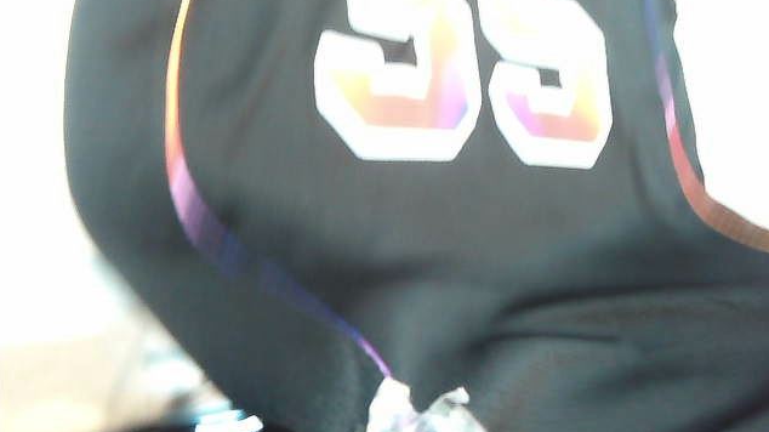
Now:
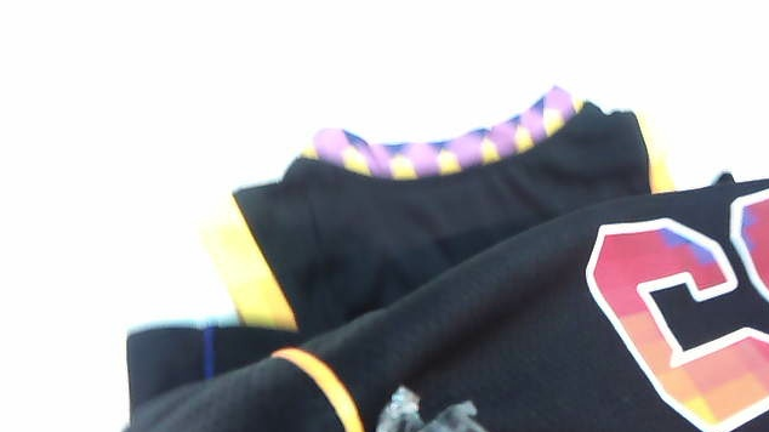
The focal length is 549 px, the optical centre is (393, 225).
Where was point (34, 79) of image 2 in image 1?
out of view
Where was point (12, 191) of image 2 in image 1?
out of view
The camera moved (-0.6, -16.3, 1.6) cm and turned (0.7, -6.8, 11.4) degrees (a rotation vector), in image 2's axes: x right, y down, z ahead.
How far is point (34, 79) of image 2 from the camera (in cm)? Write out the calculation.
Match in image 1: out of view, so can't triangulate
Depth ~ 24.7 cm
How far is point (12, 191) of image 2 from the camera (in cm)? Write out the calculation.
Match in image 1: out of view, so can't triangulate
Depth ~ 23.4 cm
